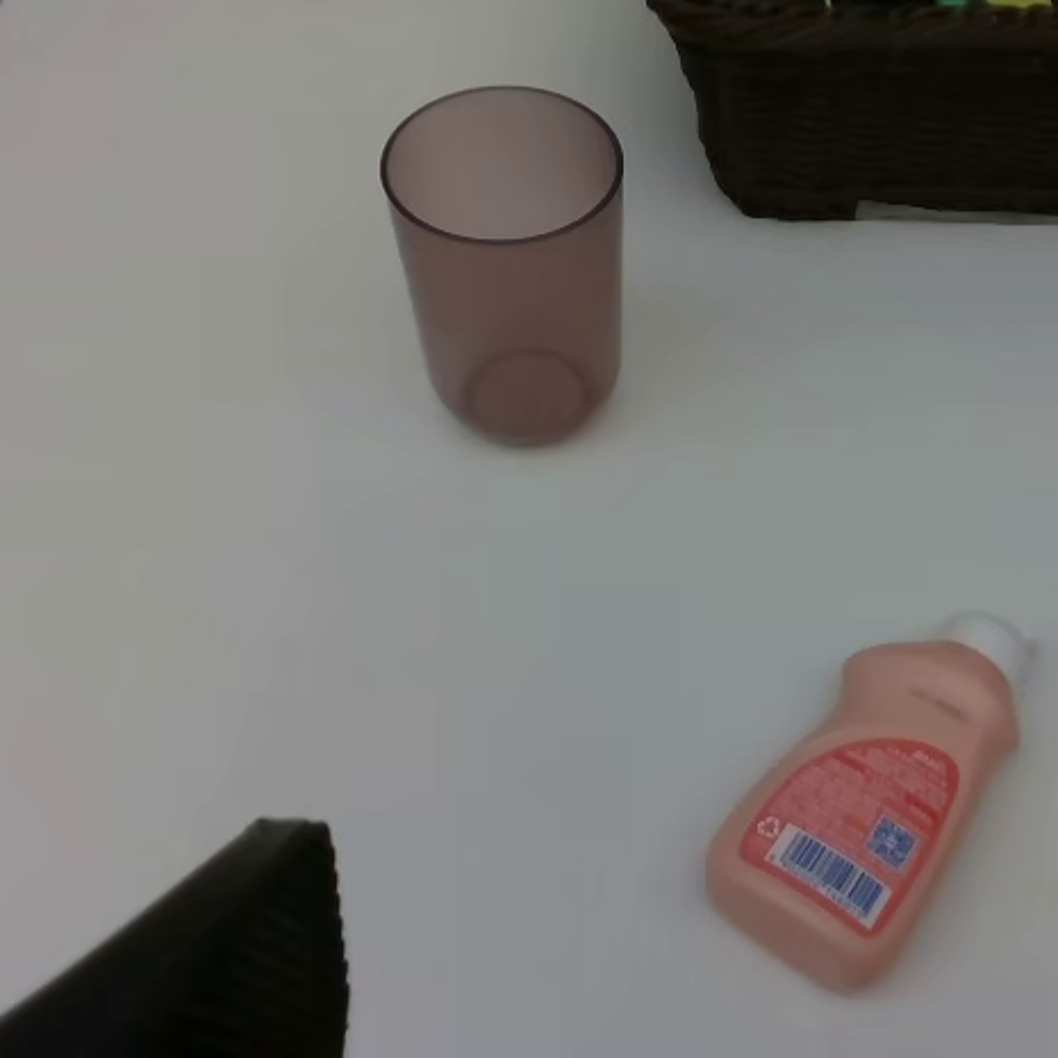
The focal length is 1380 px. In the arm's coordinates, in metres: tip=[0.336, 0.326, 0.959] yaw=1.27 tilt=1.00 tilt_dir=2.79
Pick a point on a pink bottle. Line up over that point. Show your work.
Pink bottle: pixel (872, 804)
Spot straight below the gripper: below the picture
Gap right in the picture ≈ 0.055 m
Gap up in the picture ≈ 0.098 m
Picture right, in the arm's axes = (cos(yaw), sin(yaw)) = (cos(1.27), sin(1.27)) = (0.296, 0.955)
Picture up, in the arm's axes = (-sin(yaw), cos(yaw)) = (-0.955, 0.296)
Move = gap right · picture right + gap up · picture up = 0.055 · (0.296, 0.955) + 0.098 · (-0.955, 0.296) = (-0.077, 0.082) m
Target = tip + move = (0.336, 0.326) + (-0.077, 0.082) = (0.259, 0.408) m
Distance to move = √((-0.077)² + 0.082²) = 0.112 m
Lined up before moving (within 0.02 m)? 0.112 ≥ 0.02, so no
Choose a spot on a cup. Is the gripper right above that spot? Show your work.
Cup: pixel (503, 260)
Spot straight below the gripper: below the picture
Gap right in the picture ≈ -0.048 m
Gap up in the picture ≈ 0.231 m
Picture right, in the arm's axes = (cos(yaw), sin(yaw)) = (cos(1.27), sin(1.27)) = (0.296, 0.955)
Picture up, in the arm's axes = (-sin(yaw), cos(yaw)) = (-0.955, 0.296)
Move = gap right · picture right + gap up · picture up = -0.048 · (0.296, 0.955) + 0.231 · (-0.955, 0.296) = (-0.235, 0.023) m
Target = tip + move = (0.336, 0.326) + (-0.235, 0.023) = (0.101, 0.349) m
Distance to move = √((-0.235)² + 0.023²) = 0.236 m
Lined up (within 0.02 m)? 0.236 ≥ 0.02, so no
